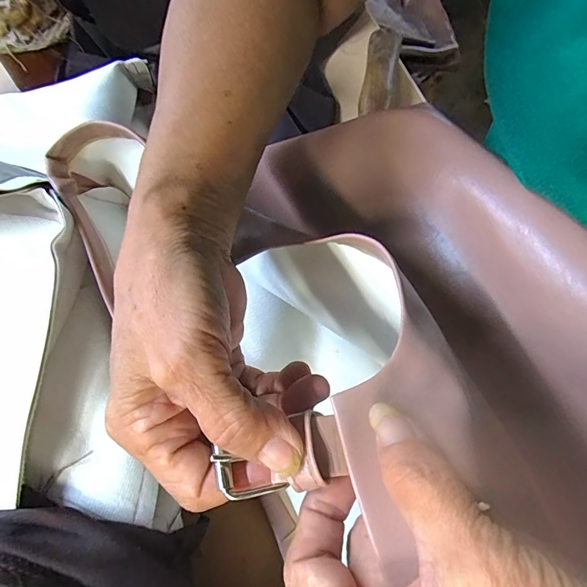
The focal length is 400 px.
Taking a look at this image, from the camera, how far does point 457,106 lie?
5.380 feet

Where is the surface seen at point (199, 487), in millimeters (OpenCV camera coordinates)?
(-33, 66, 131)

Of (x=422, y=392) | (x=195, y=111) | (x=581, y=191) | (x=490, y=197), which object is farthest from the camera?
(x=490, y=197)

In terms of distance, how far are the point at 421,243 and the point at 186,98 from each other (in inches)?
6.67

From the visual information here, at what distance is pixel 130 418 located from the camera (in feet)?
0.42

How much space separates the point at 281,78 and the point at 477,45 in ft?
5.58

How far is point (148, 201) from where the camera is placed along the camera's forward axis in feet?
0.47

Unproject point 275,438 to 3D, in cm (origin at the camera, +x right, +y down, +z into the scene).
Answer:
(-0.6, 4.7, 12.7)

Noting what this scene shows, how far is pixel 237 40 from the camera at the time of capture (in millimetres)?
182

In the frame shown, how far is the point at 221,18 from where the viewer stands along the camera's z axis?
7.14 inches

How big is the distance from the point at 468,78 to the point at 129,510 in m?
1.84

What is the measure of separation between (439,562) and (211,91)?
0.18 metres

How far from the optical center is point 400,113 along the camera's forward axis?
288mm

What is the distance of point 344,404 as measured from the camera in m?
0.14

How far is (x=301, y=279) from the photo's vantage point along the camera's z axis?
227 millimetres

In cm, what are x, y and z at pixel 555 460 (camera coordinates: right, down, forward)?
(13.0, 8.4, 20.3)

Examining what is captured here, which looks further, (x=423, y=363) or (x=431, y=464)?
(x=423, y=363)

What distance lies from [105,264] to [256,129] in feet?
0.33

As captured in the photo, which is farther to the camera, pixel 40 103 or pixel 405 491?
pixel 40 103

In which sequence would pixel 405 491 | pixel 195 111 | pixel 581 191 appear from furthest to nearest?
pixel 581 191 → pixel 195 111 → pixel 405 491

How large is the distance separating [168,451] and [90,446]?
0.07 metres

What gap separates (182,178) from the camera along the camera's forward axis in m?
0.15

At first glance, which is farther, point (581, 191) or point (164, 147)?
point (581, 191)
